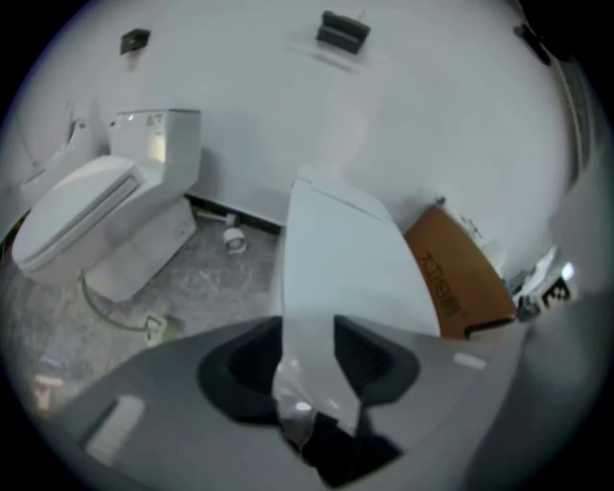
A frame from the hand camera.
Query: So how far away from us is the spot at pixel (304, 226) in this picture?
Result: roughly 10.5 in
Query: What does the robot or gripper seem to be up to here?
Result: It seems to be holding or reaching for something in front of a white fixture in a bathroom, though the exact task isn't clear.
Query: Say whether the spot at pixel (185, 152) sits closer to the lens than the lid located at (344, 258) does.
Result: no
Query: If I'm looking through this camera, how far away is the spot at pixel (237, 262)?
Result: roughly 27.2 in
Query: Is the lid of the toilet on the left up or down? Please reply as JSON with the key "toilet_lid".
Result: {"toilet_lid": "down"}
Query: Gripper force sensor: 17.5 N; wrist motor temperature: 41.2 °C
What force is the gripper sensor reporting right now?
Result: 17.5 N
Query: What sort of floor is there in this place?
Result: The floor is grey with a mottled, stone-like look.
